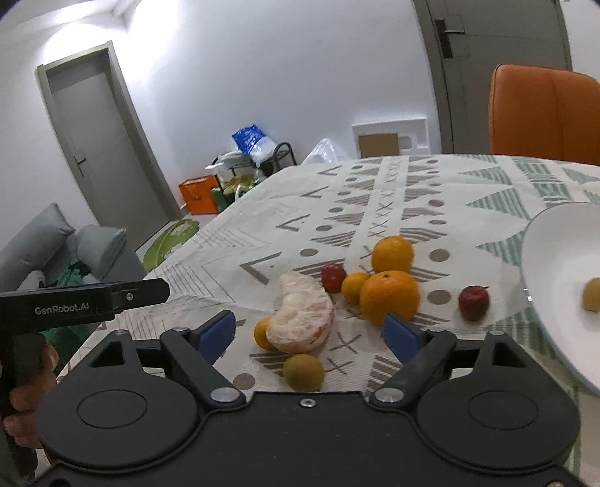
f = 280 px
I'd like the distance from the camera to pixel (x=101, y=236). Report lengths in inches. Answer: 50.9
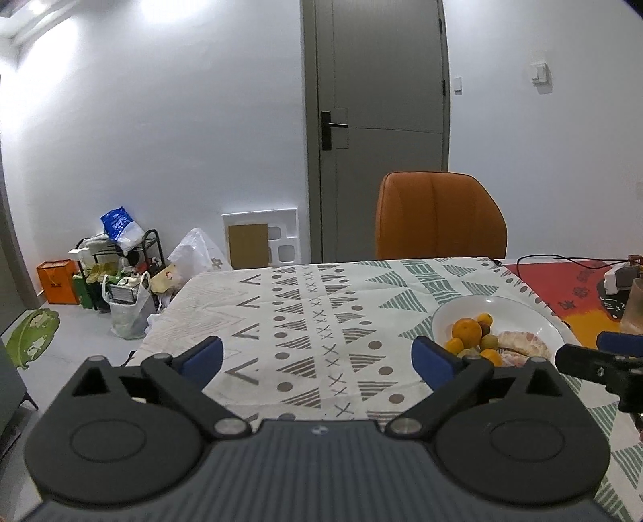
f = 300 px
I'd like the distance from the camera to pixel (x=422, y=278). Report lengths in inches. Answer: 21.8
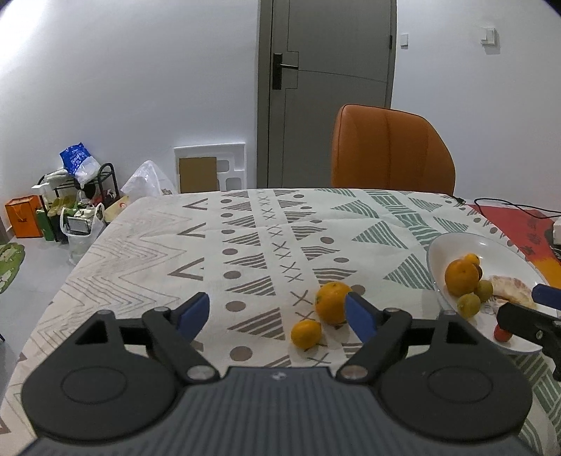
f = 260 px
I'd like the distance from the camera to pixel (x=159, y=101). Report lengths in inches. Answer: 52.9
